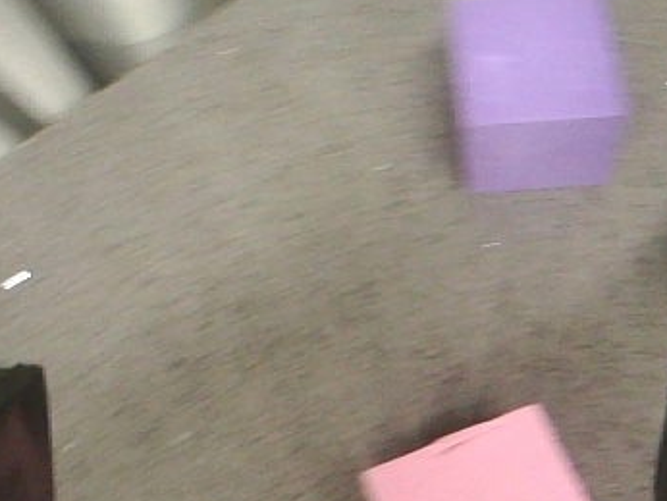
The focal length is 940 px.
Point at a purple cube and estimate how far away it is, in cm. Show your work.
Pixel: (540, 101)
Edge pixels: (455, 97), (622, 82)
Apparent span = sqrt((622 - 455)^2 + (97 - 82)^2) = 168 px
True span: about 6.2 cm
Distance = focal length * true span / apparent span = 940 * 6.2 / 168 = 34.7 cm
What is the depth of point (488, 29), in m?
0.369
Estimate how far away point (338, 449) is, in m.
0.365
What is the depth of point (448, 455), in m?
0.302
